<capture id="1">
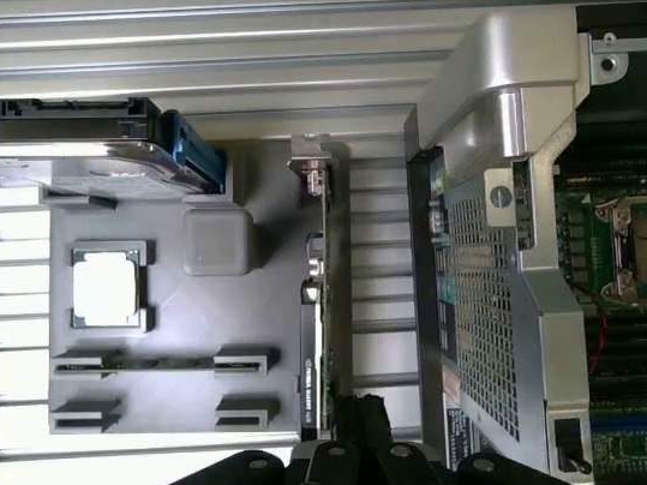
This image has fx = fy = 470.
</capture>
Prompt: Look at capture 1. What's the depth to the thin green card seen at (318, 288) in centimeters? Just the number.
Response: 26.8

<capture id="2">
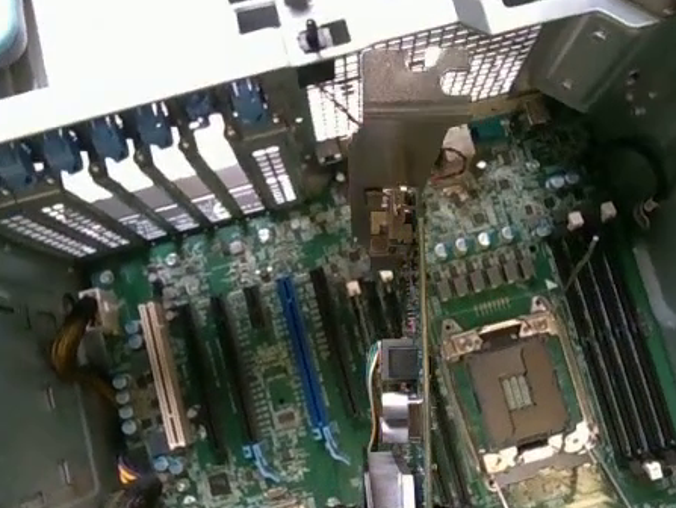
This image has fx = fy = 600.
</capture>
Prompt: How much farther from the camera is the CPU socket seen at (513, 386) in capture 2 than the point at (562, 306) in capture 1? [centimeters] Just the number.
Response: 16.3

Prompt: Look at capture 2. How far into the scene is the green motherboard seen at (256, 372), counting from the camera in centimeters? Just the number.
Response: 35.2

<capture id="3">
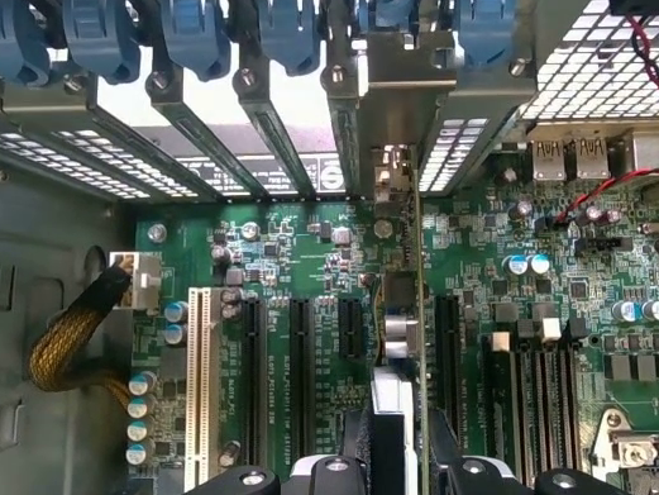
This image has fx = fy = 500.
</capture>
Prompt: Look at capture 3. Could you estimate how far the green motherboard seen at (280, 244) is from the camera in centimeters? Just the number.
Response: 22.2

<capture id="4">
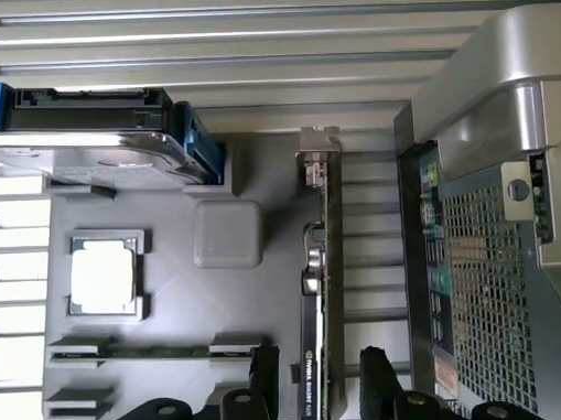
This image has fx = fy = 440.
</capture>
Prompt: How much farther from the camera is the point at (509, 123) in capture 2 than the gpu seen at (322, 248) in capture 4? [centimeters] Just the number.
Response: 12.6

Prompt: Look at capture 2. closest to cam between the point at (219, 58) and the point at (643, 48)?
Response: point at (219, 58)

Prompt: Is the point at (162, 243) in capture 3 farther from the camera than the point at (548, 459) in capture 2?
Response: nope

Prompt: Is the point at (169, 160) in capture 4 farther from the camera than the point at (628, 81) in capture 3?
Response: yep

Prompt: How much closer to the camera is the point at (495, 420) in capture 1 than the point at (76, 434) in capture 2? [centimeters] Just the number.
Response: 7.9

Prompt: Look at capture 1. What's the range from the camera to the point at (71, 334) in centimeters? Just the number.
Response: 33.1

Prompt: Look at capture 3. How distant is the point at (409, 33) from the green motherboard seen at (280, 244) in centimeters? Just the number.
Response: 12.9

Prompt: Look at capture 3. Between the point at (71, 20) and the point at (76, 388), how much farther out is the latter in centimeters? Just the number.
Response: 8.4

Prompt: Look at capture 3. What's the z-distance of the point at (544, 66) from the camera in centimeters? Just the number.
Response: 14.0

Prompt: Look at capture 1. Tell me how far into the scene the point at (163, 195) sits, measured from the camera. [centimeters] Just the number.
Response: 31.3

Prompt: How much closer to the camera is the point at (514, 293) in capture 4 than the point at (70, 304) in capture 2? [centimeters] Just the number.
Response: 15.7

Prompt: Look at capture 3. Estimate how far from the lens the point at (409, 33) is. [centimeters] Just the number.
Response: 10.8

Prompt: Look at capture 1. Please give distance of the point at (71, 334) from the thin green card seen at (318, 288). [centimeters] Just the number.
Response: 19.0

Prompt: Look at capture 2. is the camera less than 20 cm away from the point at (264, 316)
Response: nope

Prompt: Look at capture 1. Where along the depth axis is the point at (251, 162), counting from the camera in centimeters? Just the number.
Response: 34.5

